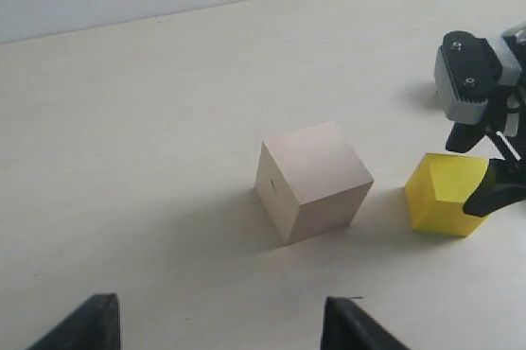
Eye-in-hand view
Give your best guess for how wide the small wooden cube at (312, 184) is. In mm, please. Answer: 111 millimetres
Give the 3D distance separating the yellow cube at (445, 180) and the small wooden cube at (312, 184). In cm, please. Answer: 14.0 centimetres
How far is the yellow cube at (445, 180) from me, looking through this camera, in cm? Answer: About 45.8 centimetres.
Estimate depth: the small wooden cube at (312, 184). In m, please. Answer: Maybe 0.424 metres.
